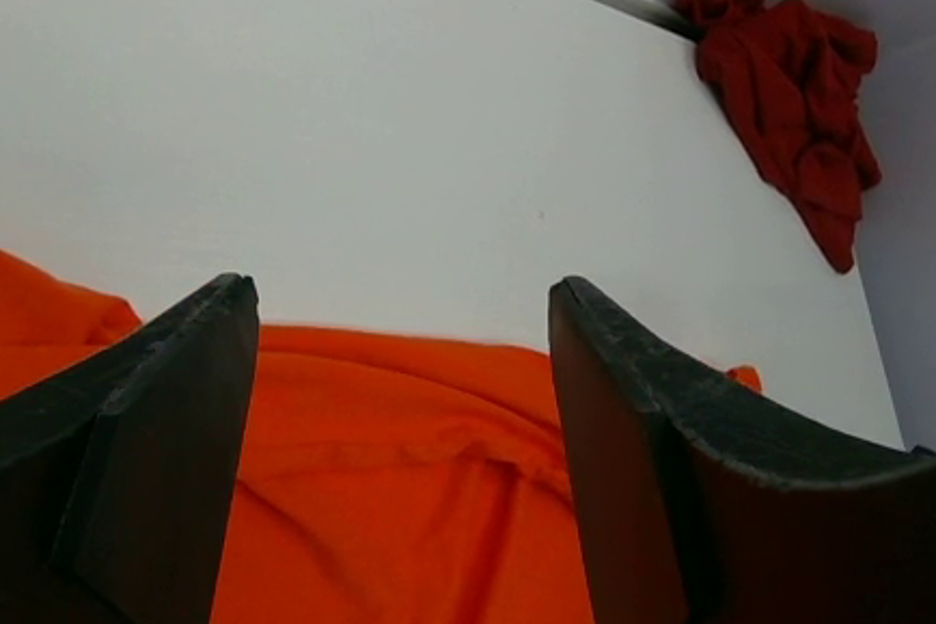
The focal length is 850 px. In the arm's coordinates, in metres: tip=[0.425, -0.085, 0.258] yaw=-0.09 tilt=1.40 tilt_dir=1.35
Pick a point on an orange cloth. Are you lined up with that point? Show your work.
Orange cloth: at (404, 551)
Spot straight below the gripper: (29, 459)
Gap right in the image ≈ 0.180 m
Gap up in the image ≈ -0.025 m
Image right, in the arm's axes = (cos(yaw), sin(yaw)) = (cos(-0.09), sin(-0.09)) = (0.996, -0.090)
Image up, in the arm's axes = (-sin(yaw), cos(yaw)) = (0.090, 0.996)
Move = gap right × image right + gap up × image up = 0.180 × (0.996, -0.090) + (-0.025) × (0.090, 0.996) = (0.177, -0.041) m
New position = tip + move = (0.425, -0.085) + (0.177, -0.041) = (0.602, -0.126) m
Length of the move = √(0.177² + (-0.041)²) = 0.182 m
Lined up (within 0.02 m)? 0.182 ≥ 0.02, so no
